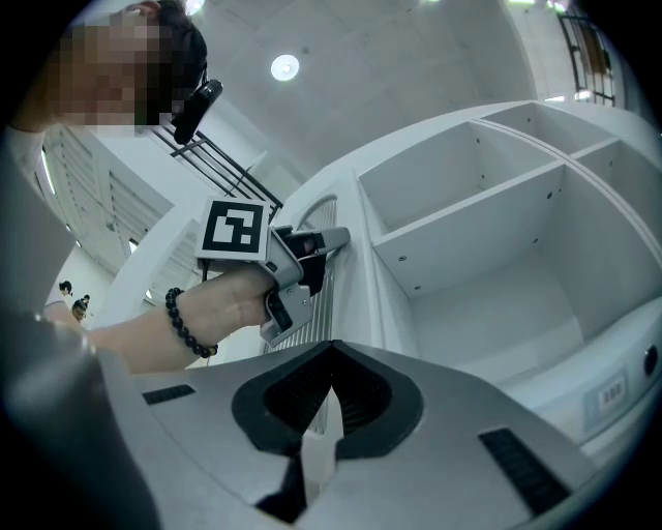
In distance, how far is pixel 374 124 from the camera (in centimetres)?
316.1

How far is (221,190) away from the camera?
1.668 m

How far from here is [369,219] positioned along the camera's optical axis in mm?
329

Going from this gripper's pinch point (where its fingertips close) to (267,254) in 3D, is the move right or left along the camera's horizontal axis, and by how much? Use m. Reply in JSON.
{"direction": "left", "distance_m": 0.052}

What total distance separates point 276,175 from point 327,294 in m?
4.373

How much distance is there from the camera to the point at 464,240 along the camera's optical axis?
22.6cm

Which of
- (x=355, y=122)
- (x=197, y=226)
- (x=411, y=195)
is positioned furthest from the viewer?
(x=355, y=122)

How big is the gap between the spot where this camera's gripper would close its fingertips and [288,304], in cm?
6.9

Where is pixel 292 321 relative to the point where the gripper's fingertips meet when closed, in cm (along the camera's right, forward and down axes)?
(-3.6, 5.6, 0.8)

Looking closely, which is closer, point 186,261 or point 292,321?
point 292,321

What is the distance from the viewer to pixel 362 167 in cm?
115.9

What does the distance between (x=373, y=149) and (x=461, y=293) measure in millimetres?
1507

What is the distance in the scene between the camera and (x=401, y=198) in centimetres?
49.5

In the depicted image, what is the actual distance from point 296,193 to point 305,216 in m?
2.001

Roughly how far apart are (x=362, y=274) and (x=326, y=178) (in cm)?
172.3

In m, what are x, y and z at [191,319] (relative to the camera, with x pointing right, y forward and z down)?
(-0.143, 0.123, 0.055)

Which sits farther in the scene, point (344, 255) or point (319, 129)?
point (319, 129)

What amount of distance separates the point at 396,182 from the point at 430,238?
321 mm

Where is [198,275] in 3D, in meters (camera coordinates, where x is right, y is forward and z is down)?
(-2.102, 2.018, 0.158)

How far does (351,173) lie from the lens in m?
0.435

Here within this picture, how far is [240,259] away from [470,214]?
30.7 centimetres

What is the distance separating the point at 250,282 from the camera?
144 millimetres

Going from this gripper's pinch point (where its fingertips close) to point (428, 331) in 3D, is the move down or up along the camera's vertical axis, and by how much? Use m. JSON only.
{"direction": "down", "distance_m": 0.106}

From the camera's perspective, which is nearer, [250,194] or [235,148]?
[250,194]

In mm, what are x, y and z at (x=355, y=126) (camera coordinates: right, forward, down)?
(610, 3244, -3605)

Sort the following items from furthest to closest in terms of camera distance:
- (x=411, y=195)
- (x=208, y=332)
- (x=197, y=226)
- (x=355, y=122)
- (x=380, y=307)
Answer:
(x=355, y=122) > (x=197, y=226) > (x=411, y=195) > (x=380, y=307) > (x=208, y=332)

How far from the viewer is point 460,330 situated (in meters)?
0.279
